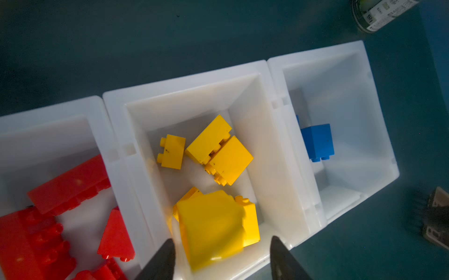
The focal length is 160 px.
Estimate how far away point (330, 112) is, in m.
0.198
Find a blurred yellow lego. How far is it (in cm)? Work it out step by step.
Position in the image: (211, 228)
Endpoints: (181, 237), (242, 219)
Size in the image = √((242 − 181)² + (237 − 219)²) = 64 px
Physical size ≈ 5.1 cm
Distance = focal length × physical size / size in the image = 160 × 5.1 / 64 = 12.8 cm
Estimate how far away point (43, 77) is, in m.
0.150
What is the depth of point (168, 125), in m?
0.171
